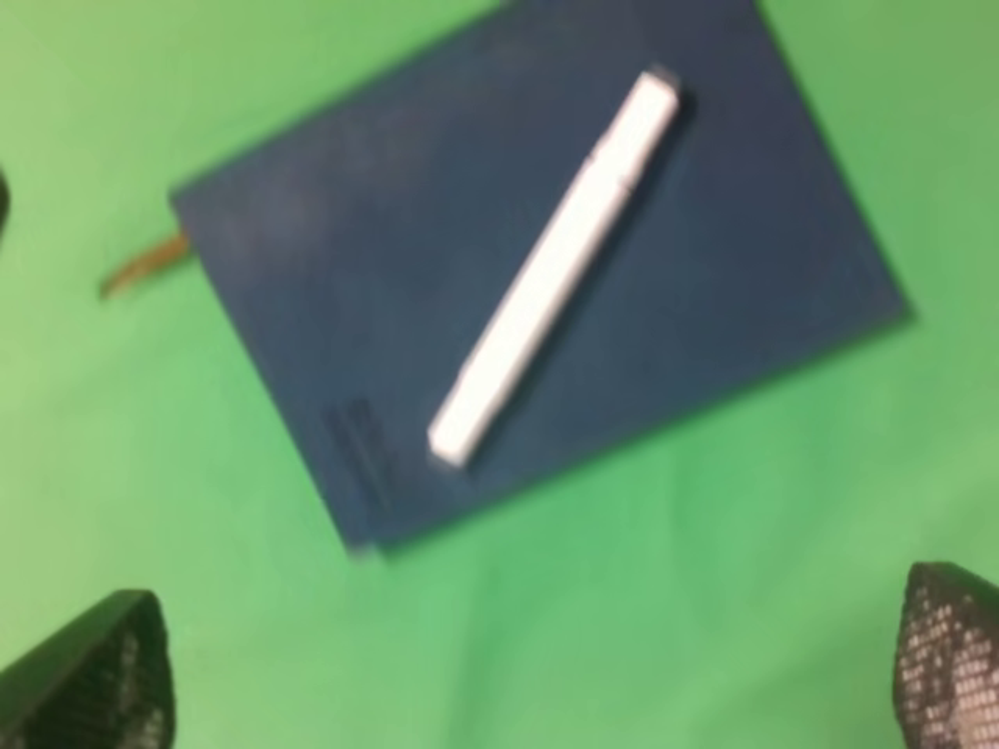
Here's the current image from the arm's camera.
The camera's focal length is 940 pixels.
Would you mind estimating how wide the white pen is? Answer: 0.8 inches
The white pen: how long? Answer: 6.0 inches
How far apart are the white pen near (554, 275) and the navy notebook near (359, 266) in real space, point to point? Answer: 2.9 inches
